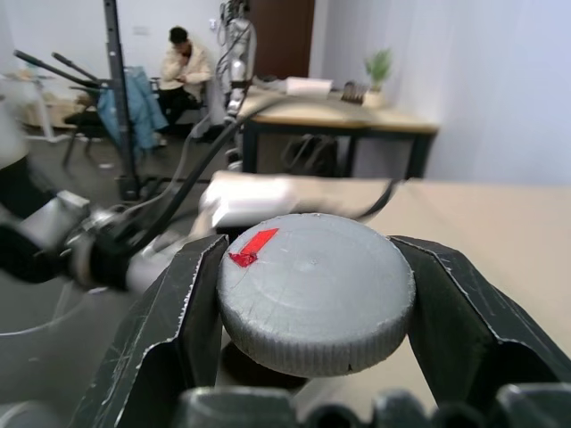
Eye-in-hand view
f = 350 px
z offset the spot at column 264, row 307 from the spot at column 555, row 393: 0.022 m
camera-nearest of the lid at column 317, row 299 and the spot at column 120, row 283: the lid at column 317, row 299
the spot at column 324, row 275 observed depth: 0.084 m
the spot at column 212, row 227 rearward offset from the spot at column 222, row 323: 0.075 m
